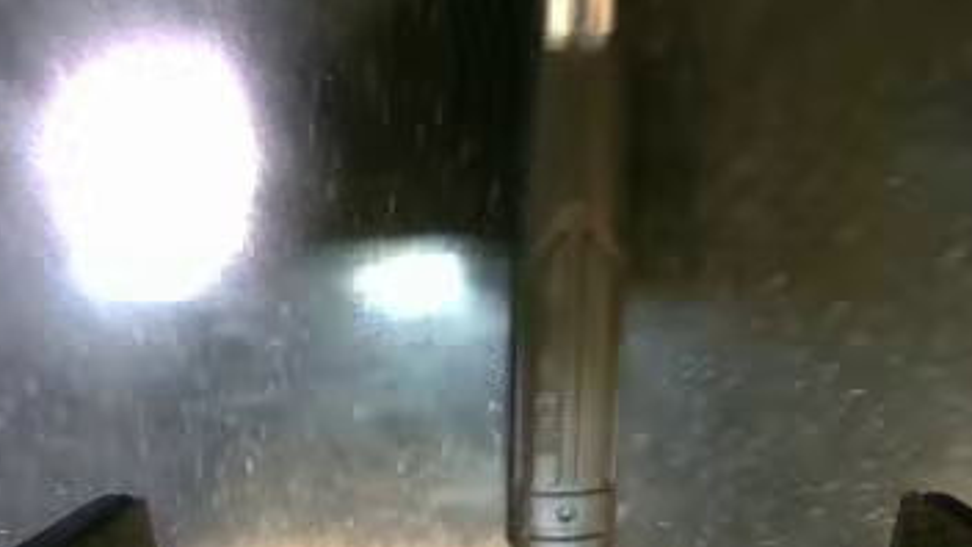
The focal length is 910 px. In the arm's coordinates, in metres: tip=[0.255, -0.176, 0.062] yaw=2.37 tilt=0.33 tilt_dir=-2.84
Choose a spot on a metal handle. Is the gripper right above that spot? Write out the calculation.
Metal handle: at (572, 142)
Spot straight below the gripper: (496, 249)
Gap right in the picture ≈ 0.014 m
Gap up in the picture ≈ 0.022 m
Picture right, in the arm's axes = (cos(yaw), sin(yaw)) = (cos(2.37), sin(2.37)) = (-0.717, 0.697)
Picture up, in the arm's axes = (-sin(yaw), cos(yaw)) = (-0.697, -0.717)
Move = gap right × picture right + gap up × picture up = 0.014 × (-0.717, 0.697) + 0.022 × (-0.697, -0.717) = (-0.025, -0.006) m
Target = tip + move = (0.255, -0.176) + (-0.025, -0.006) = (0.230, -0.182) m
Distance to move = √((-0.025)² + (-0.006)²) = 0.026 m
Lined up (within 0.02 m)? 0.026 ≥ 0.02, so no
